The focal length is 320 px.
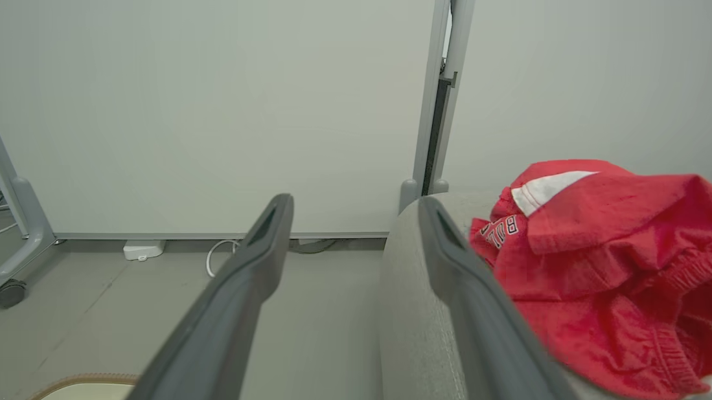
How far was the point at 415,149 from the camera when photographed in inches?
29.25

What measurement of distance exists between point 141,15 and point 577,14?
0.852 metres

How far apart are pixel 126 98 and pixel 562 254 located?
0.802 meters

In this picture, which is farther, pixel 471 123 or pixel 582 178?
pixel 471 123

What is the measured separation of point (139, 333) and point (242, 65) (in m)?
0.595

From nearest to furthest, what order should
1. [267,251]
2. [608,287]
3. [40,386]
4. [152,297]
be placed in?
1. [267,251]
2. [608,287]
3. [40,386]
4. [152,297]

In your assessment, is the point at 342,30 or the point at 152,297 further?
the point at 152,297

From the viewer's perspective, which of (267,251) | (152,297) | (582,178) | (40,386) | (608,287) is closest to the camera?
(267,251)

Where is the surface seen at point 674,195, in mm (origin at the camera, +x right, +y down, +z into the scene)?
(236, -3, 222)

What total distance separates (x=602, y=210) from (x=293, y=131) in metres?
0.596

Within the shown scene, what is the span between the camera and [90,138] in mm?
686

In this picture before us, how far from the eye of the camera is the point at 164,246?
890 millimetres

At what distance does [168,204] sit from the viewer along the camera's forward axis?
78.2cm

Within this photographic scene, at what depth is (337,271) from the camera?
835 millimetres

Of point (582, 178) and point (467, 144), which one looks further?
point (467, 144)

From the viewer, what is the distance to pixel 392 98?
678 millimetres

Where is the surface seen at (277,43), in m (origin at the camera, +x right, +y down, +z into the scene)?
(-0.155, -0.310, 0.612)

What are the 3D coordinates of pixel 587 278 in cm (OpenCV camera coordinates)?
(17.6, 6.0, 23.8)

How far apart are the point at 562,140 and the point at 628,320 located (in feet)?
2.084

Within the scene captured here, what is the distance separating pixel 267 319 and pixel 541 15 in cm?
85.0

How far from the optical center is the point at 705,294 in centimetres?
21.5

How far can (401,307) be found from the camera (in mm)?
383

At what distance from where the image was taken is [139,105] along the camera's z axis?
656 mm
